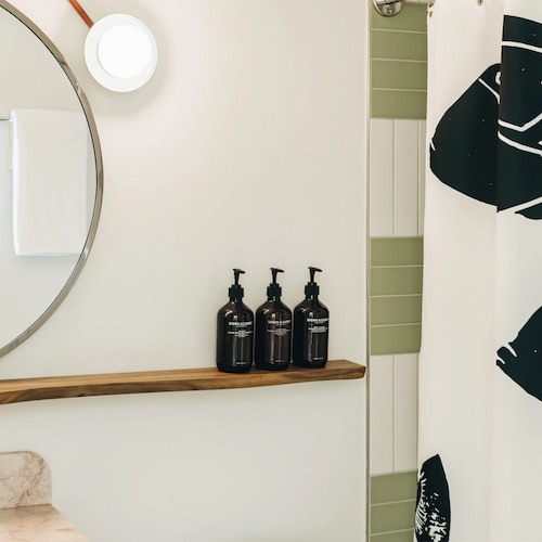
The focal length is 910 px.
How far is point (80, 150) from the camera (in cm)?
181.1
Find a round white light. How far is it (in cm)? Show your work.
Location: (120, 52)
Opposite edges: (107, 15), (134, 89)
Apparent size = sqrt((134 - 107)^2 + (89 - 15)^2) = 79 px
True size: about 15.5 cm
Distance from the camera = focal length * true size / apparent size = 910 * 15.5 / 79 = 178.5 cm
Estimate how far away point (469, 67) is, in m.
1.80
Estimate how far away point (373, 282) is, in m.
2.00
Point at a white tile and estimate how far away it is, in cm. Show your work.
Location: (381, 414)
Opposite edges: (381, 356), (381, 473)
Apparent size = 473 - 356 = 117 px
True size: about 26.0 cm
Distance from the camera = focal length * true size / apparent size = 910 * 26.0 / 117 = 202.2 cm
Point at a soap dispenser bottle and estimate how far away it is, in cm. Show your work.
Location: (273, 330)
Opposite edges: (272, 370), (274, 268)
Apparent size = sqrt((274 - 272)^2 + (370 - 268)^2) = 102 px
True size: about 20.9 cm
Distance from the camera = focal length * true size / apparent size = 910 * 20.9 / 102 = 186.5 cm
